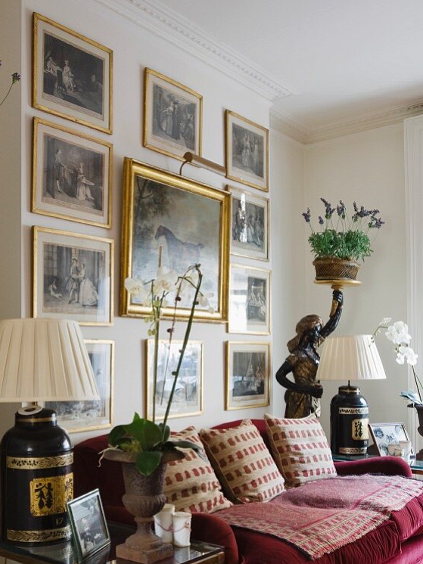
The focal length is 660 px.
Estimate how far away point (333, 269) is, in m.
4.930
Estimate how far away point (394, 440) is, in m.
4.672
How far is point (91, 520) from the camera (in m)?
2.484
